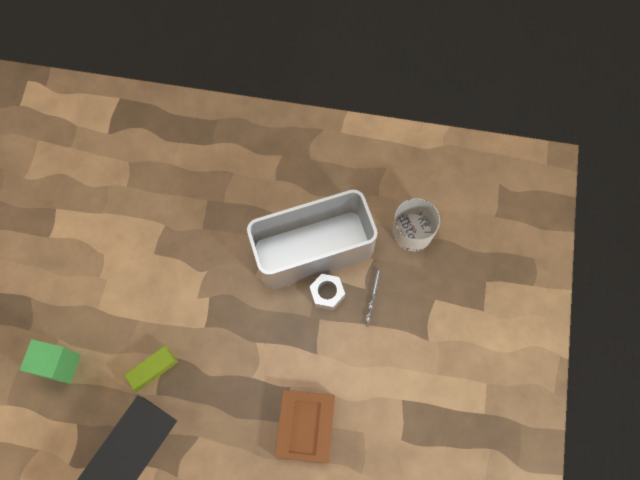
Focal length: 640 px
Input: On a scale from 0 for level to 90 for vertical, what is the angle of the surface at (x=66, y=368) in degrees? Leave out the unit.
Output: 90
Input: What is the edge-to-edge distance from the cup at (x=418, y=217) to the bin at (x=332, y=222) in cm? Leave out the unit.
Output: 2.8
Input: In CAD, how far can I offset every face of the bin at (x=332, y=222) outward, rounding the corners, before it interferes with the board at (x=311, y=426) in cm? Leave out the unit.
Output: 12.8
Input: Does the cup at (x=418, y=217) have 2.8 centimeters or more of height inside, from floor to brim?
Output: Yes
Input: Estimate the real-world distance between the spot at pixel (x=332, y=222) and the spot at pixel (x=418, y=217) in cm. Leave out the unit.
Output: 11.4
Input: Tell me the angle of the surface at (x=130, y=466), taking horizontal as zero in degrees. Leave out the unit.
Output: 34
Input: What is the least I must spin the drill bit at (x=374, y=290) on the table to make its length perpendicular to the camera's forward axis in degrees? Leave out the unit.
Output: 77
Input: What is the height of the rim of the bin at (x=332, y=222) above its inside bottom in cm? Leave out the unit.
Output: 6.5
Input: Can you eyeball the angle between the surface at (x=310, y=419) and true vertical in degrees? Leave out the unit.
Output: 90
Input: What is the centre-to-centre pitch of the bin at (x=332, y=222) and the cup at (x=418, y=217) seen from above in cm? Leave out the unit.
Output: 13.2
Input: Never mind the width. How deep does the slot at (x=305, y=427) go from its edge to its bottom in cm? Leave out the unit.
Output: 0.3
